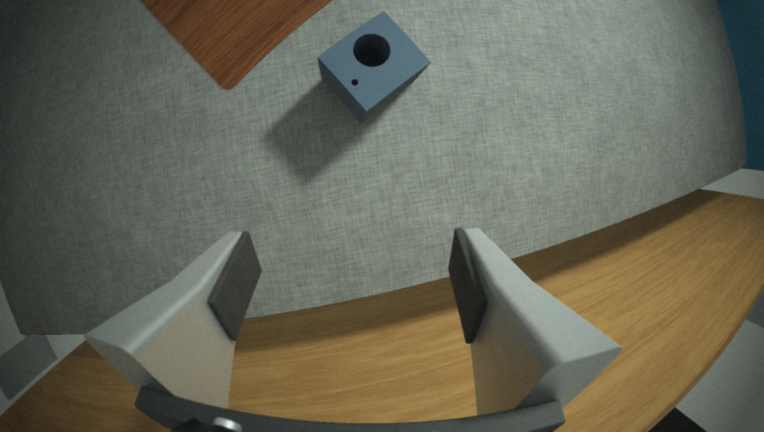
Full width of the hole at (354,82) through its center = 0.5 cm
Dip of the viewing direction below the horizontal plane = 78 deg
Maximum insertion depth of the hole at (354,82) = 0.8 cm
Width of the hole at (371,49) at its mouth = 2.8 cm
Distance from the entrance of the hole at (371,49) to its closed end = 4.3 cm
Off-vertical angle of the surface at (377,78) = 90 deg
